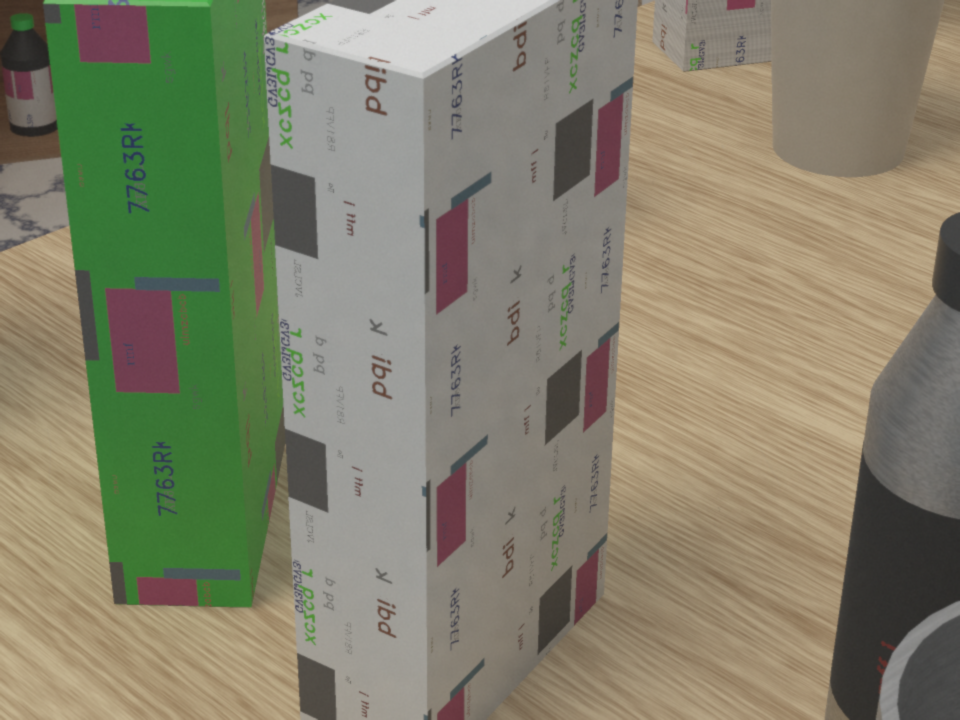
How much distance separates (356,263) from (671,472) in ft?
0.685

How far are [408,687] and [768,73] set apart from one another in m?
0.478

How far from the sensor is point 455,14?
39.0cm

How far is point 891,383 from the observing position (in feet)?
1.375

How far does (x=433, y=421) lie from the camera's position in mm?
407

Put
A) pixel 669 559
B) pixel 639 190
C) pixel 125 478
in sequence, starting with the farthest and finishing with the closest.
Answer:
1. pixel 639 190
2. pixel 669 559
3. pixel 125 478

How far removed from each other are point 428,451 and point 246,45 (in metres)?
0.136

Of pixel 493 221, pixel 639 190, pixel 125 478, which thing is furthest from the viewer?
pixel 639 190

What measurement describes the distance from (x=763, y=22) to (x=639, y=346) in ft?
0.876

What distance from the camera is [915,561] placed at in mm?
423

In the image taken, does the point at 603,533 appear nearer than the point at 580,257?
No

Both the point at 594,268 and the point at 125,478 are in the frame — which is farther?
the point at 125,478

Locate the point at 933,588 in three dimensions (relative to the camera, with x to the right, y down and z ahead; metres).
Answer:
(0.104, 0.052, 0.423)

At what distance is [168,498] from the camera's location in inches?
19.60

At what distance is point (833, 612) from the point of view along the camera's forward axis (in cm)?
51.9

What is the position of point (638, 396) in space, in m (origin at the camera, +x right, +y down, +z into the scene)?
(0.052, 0.012, 0.613)

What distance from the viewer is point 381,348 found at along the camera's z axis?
0.401 meters

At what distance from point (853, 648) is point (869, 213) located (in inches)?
12.35

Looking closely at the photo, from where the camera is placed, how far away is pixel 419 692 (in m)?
0.446

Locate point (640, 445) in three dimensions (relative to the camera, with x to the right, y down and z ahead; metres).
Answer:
(0.051, 0.027, 0.589)

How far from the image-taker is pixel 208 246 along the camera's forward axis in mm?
458

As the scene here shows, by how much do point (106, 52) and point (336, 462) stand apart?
0.359 ft
